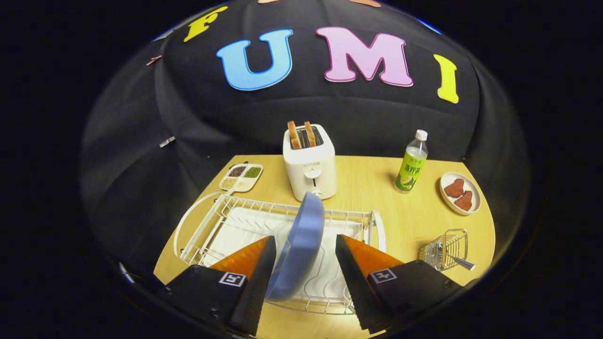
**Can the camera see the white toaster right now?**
yes

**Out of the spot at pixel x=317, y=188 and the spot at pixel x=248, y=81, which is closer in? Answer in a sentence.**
That would be the spot at pixel x=317, y=188.

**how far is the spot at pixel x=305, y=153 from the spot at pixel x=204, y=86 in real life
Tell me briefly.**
~610 mm

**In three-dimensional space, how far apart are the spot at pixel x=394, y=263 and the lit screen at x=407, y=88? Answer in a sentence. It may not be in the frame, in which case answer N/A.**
N/A

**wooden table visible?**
yes

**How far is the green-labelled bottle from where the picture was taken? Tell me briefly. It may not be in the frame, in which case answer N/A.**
Somewhere near 325 mm.

